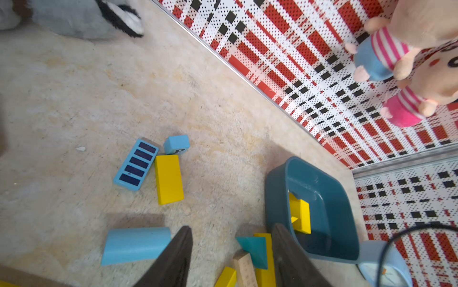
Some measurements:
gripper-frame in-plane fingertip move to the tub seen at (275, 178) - Right by 8.8 cm and down by 11.9 cm
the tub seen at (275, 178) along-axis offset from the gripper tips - 19.4 cm
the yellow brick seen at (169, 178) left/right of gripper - Left
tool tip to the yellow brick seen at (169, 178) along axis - 11.2 cm
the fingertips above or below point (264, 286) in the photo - Above
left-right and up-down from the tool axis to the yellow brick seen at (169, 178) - Left by 8.5 cm and down by 5.3 cm
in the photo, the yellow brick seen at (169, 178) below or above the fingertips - Above
